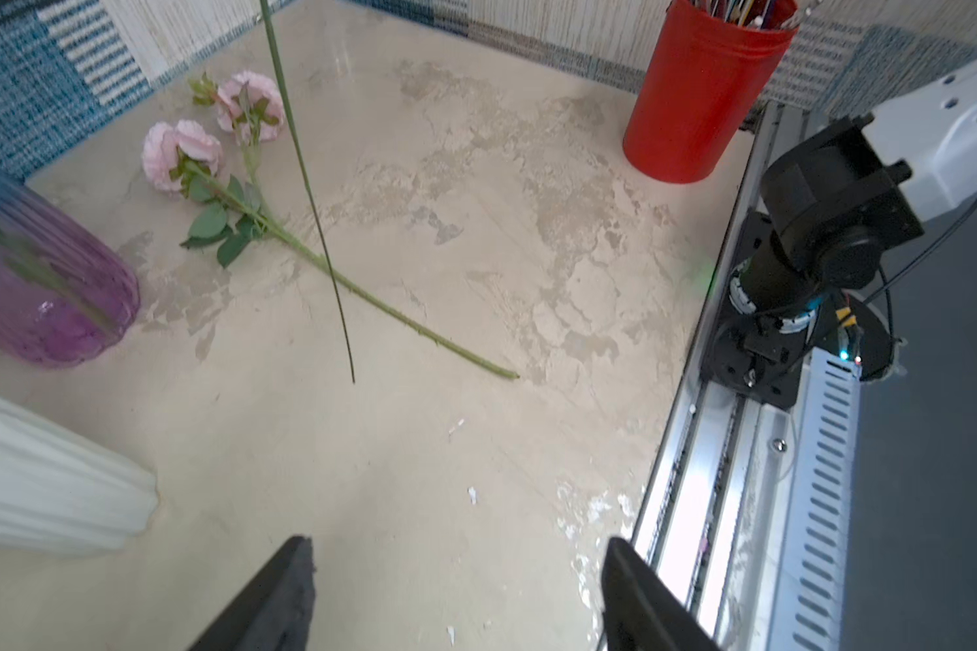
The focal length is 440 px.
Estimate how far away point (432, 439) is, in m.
0.35
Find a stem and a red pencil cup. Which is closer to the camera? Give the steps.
Stem: at (261, 219), depth ≈ 44.7 cm
Red pencil cup: at (714, 61), depth ≈ 38.8 cm
Comparison: 38.8 < 44.7
Closer to the camera: red pencil cup
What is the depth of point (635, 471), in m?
0.33
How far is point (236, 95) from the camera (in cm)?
49.7
